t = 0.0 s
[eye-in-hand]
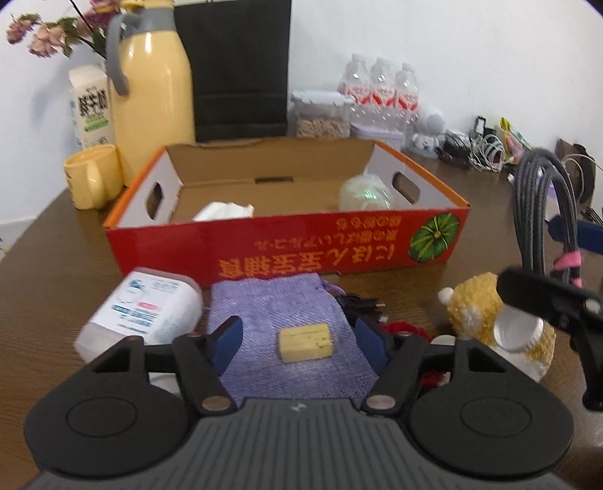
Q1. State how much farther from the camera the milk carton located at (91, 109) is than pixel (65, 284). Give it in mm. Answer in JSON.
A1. {"answer_mm": 142}

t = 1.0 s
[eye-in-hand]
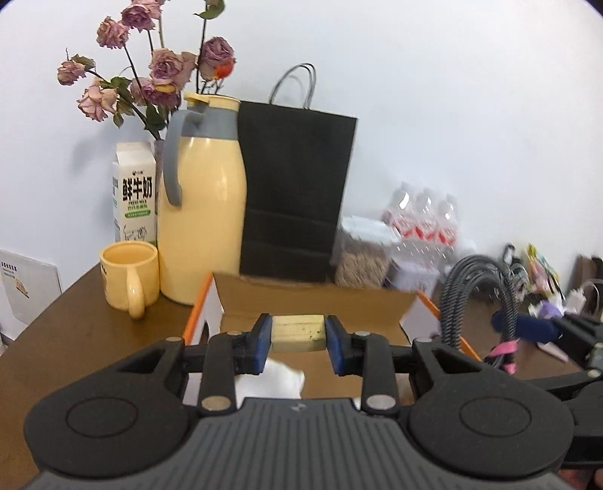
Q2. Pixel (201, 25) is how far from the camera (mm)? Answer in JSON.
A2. {"answer_mm": 463}

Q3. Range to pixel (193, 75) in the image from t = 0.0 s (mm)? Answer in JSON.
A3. {"answer_mm": 432}

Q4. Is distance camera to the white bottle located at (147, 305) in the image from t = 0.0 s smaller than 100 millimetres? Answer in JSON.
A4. {"answer": false}

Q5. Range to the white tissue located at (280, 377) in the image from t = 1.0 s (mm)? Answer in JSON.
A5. {"answer_mm": 275}

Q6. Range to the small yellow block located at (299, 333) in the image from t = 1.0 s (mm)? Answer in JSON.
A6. {"answer_mm": 132}

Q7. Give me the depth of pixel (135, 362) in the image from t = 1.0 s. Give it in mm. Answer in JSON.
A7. {"answer_mm": 76}

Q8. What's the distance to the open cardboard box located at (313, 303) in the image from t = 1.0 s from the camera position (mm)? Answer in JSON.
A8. {"answer_mm": 416}

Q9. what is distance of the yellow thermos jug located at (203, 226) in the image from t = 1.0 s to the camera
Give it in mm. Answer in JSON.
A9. {"answer_mm": 380}

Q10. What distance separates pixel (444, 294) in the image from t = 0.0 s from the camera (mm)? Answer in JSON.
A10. {"answer_mm": 204}

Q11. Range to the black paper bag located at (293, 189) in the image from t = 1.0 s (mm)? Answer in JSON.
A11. {"answer_mm": 509}

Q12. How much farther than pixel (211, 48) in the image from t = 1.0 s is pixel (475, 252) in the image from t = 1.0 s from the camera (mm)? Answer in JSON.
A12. {"answer_mm": 272}

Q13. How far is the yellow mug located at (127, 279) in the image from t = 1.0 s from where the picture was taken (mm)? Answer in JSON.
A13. {"answer_mm": 325}

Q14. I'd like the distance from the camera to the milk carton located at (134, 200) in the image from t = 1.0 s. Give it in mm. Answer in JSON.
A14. {"answer_mm": 435}

